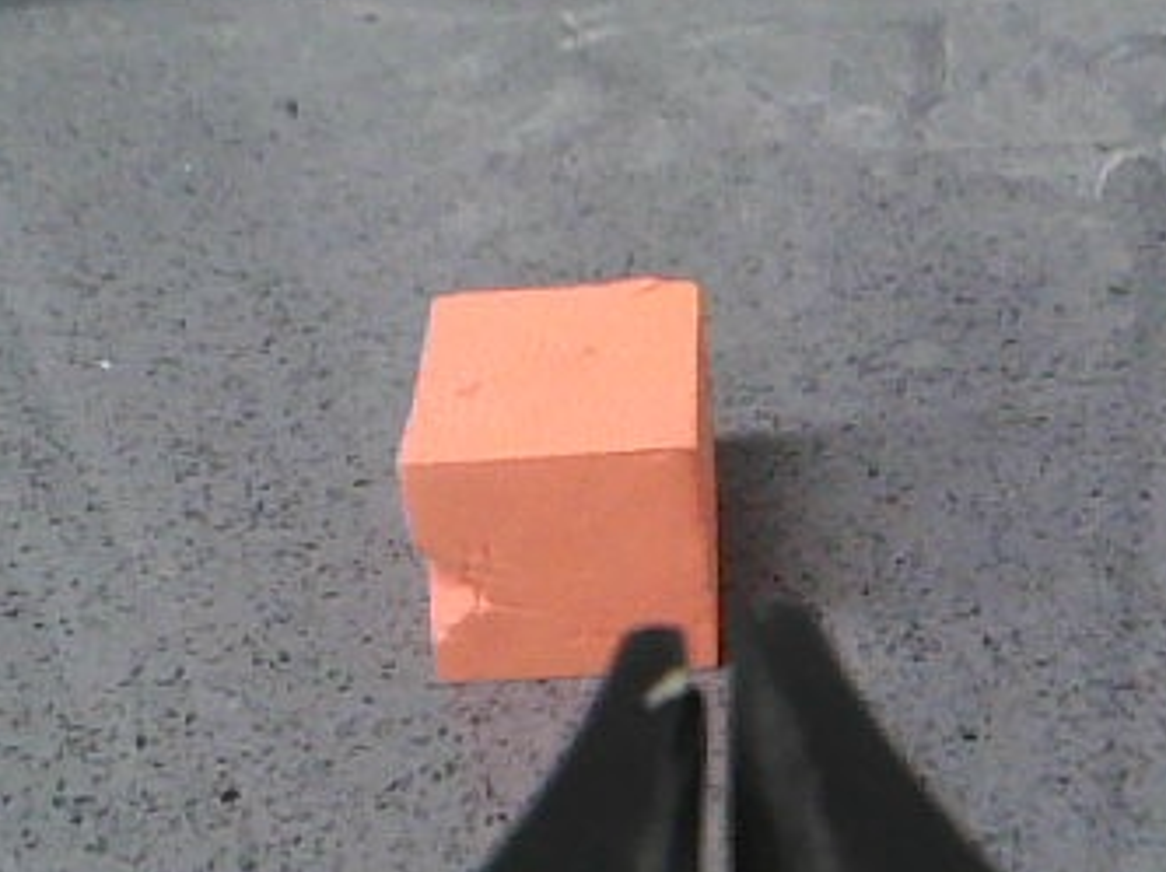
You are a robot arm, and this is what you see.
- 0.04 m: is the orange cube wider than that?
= Yes.
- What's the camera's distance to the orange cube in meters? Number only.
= 0.333
